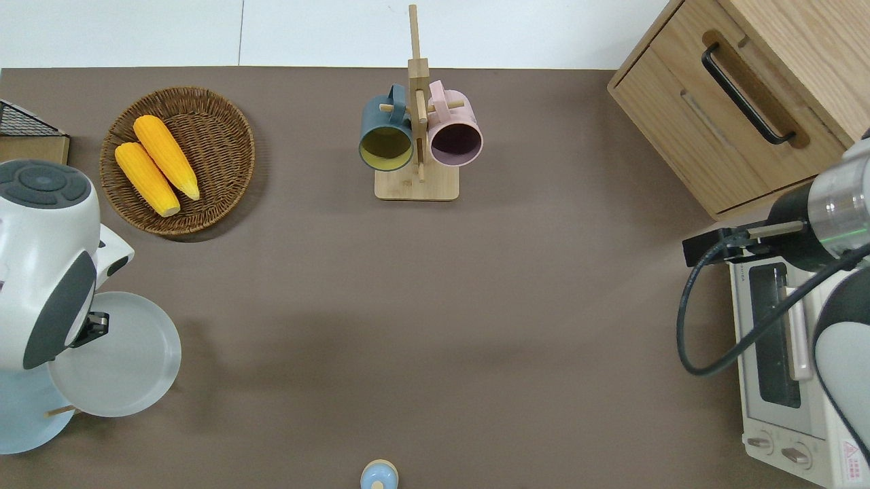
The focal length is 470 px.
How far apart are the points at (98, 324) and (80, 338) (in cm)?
3.1
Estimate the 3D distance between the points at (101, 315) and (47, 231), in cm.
26.7
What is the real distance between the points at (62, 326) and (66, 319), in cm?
0.6
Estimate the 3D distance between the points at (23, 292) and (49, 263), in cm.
3.0
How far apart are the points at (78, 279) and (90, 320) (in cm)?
22.0
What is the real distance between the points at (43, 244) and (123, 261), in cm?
17.5
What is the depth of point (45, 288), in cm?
38.7
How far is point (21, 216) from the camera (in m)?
0.382
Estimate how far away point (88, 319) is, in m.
0.585
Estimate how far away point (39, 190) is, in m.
0.395
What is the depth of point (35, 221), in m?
0.387
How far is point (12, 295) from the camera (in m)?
0.371
